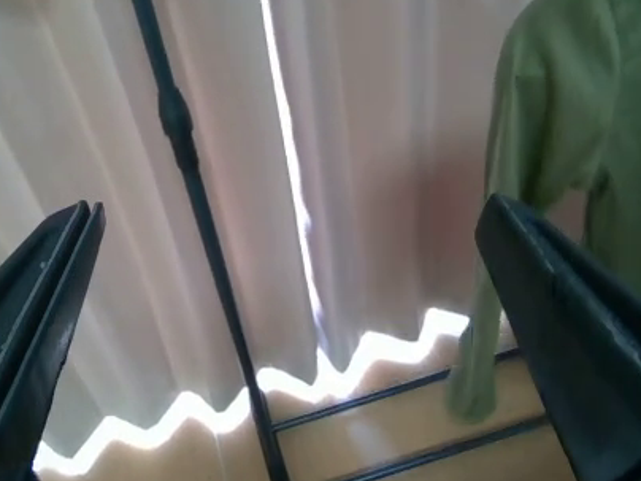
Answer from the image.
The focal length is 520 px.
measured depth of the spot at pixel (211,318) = 102.1 cm
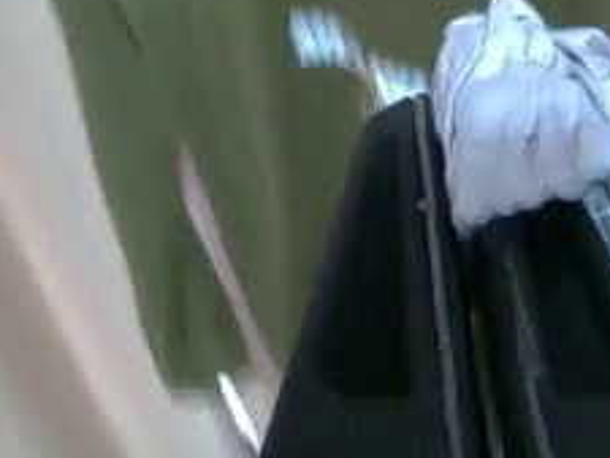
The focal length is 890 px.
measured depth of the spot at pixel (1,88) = 68.0 cm
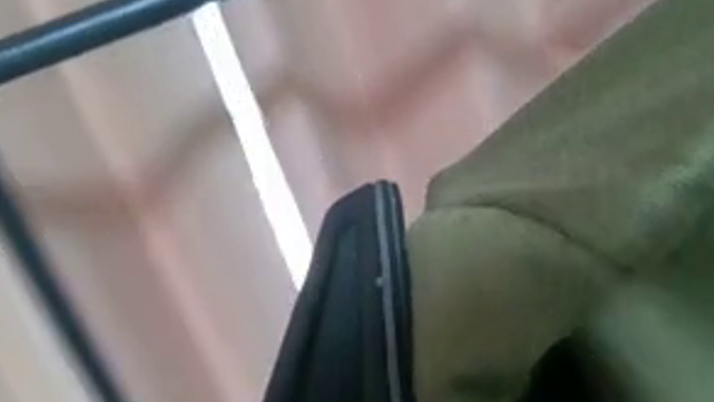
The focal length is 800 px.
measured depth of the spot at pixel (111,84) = 66.1 cm
